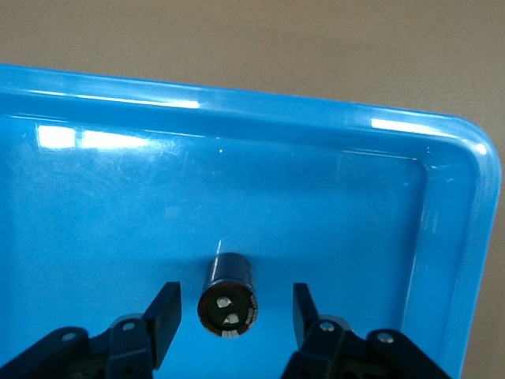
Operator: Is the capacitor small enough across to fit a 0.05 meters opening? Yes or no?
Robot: yes
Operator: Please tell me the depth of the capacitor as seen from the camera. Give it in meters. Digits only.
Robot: 0.150
